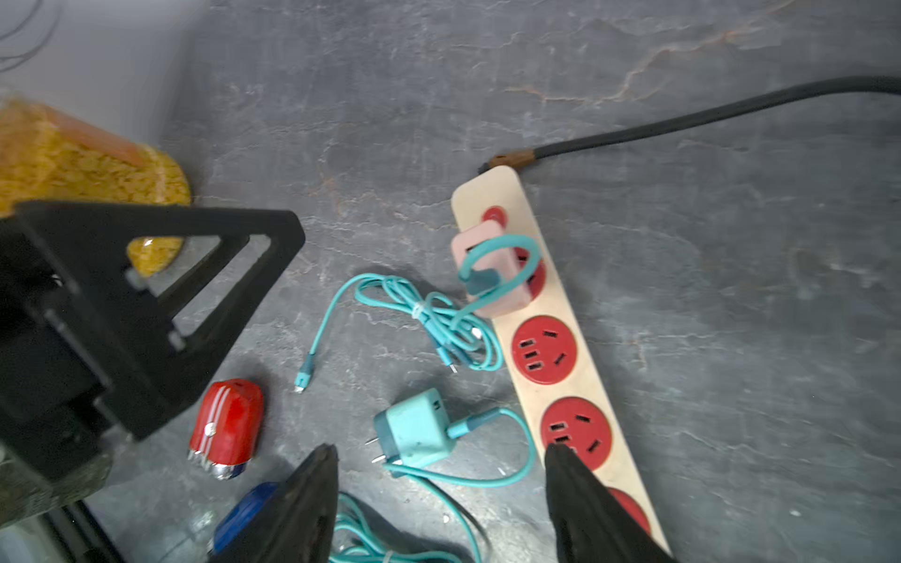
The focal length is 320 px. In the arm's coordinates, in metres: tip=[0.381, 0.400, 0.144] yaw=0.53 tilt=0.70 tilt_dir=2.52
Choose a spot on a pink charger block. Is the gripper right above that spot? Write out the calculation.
Pink charger block: pixel (502, 261)
Going straight down, the gripper lands at: (503, 392)
Offset right in the image ≈ 0.013 m
Offset up in the image ≈ 0.067 m
Image right, in the arm's axes = (cos(yaw), sin(yaw)) = (cos(0.53), sin(0.53)) = (0.863, 0.506)
Image up, in the arm's axes = (-sin(yaw), cos(yaw)) = (-0.506, 0.863)
Move = offset right × image right + offset up × image up = 0.013 × (0.863, 0.506) + 0.067 × (-0.506, 0.863) = (-0.023, 0.064) m
Goal = tip + move = (0.381, 0.400) + (-0.023, 0.064) = (0.358, 0.464) m
Length of the move = √((-0.023)² + 0.064²) = 0.068 m
Lined up (within 0.02 m)? 0.068 ≥ 0.02, so no
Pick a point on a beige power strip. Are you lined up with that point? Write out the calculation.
Beige power strip: pixel (495, 188)
Going straight down, the gripper lands at: (503, 392)
Offset right in the image ≈ 0.002 m
Offset up in the image ≈ 0.123 m
Image right, in the arm's axes = (cos(yaw), sin(yaw)) = (cos(0.53), sin(0.53)) = (0.863, 0.506)
Image up, in the arm's axes = (-sin(yaw), cos(yaw)) = (-0.506, 0.863)
Move = offset right × image right + offset up × image up = 0.002 × (0.863, 0.506) + 0.123 × (-0.506, 0.863) = (-0.061, 0.107) m
Goal = tip + move = (0.381, 0.400) + (-0.061, 0.107) = (0.320, 0.507) m
Length of the move = √((-0.061)² + 0.107²) = 0.123 m
Lined up (within 0.02 m)? 0.123 ≥ 0.02, so no
